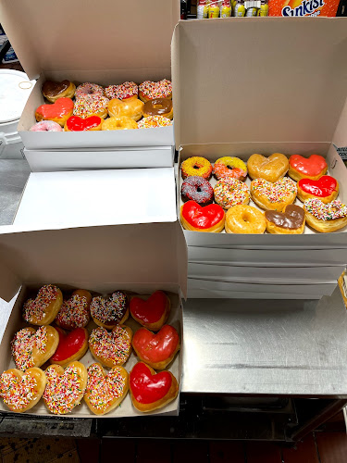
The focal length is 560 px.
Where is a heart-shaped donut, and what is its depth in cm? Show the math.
Location: (105, 388)
Endpoints: (94, 412), (116, 367)
Size in the image = √((116 - 94)² + (412 - 367)²) = 50 px
Physical size ≈ 10.4 cm
Depth = focal length · physical size / size in the image = 560 · 10.4 / 50 = 116.5 cm
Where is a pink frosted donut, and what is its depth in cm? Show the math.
Location: (46, 126)
Endpoints: (30, 129), (61, 127)
Size in the image = √((61 - 30)² + (129 - 127)²) = 31 px
Physical size ≈ 8.2 cm
Depth = focal length · physical size / size in the image = 560 · 8.2 / 31 = 148.1 cm
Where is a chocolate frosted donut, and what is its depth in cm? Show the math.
Location: (110, 309)
Endpoints: (92, 317), (128, 302)
Size in the image = √((128 - 92)² + (317 - 302)²) = 39 px
Physical size ≈ 8.5 cm
Depth = focal length · physical size / size in the image = 560 · 8.5 / 39 = 122.1 cm
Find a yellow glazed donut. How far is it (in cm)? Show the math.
Location: (244, 220)
Endpoints: (226, 218), (265, 221)
Size in the image = √((265 - 226)² + (221 - 218)²) = 39 px
Physical size ≈ 8.2 cm
Depth = focal length · physical size / size in the image = 560 · 8.2 / 39 = 117.7 cm
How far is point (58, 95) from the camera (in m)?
1.550
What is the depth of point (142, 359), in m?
1.214
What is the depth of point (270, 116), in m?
1.299
